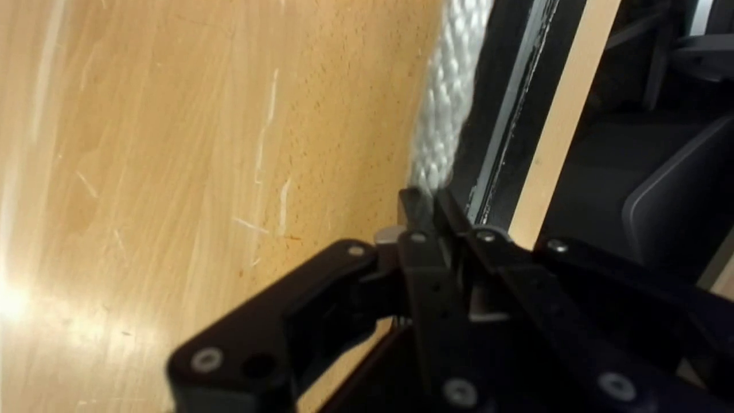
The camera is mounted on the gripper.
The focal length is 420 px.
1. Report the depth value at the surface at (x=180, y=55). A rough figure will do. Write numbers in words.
twenty-six centimetres
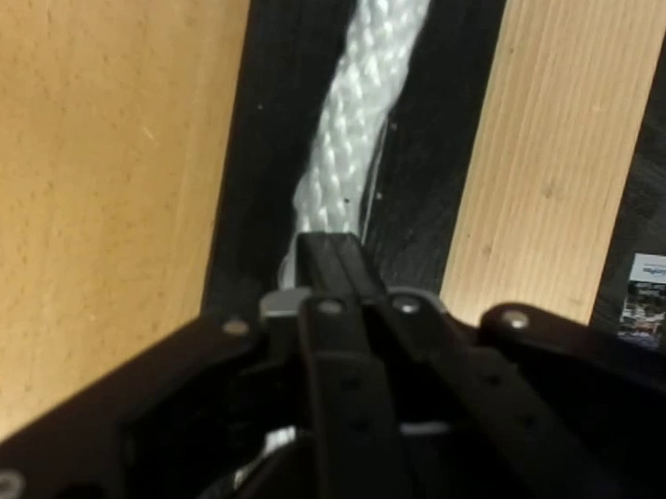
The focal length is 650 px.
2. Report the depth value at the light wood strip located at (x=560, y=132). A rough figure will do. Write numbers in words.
twenty-six centimetres
